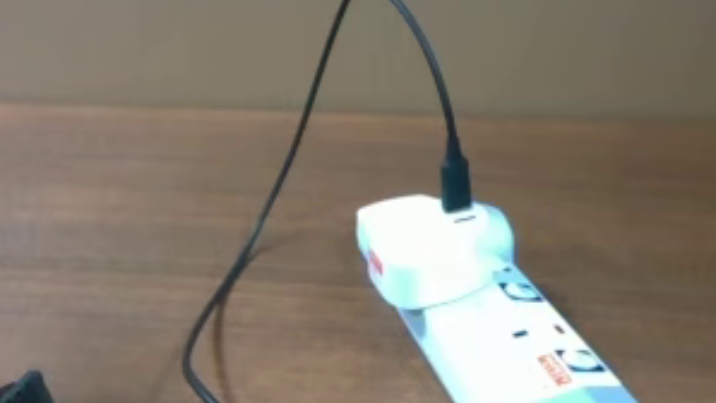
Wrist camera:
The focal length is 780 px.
Prompt: Let me check the distance from the point at [438, 293] to the point at [301, 293]. I need it in centimeters. Tell me briefly.
Response: Estimated: 9.3 cm.

Prompt: Please verify whether the lens is less than 100 cm from the point at [203, 82]. Yes or no?
Response: Yes

Prompt: What is the distance between the camera and the point at [541, 89], in centimeters? Tell me briefly.
Response: Approximately 62.6 cm.

Prompt: Which is closer: the point at [303, 17], the point at [512, 305]? Tell me briefly.
Response: The point at [512, 305], by the look of it.

Prompt: which one closer to camera, the point at [80, 68] or the point at [438, 293]? Answer in a sentence.
Response: The nearer one is the point at [438, 293].

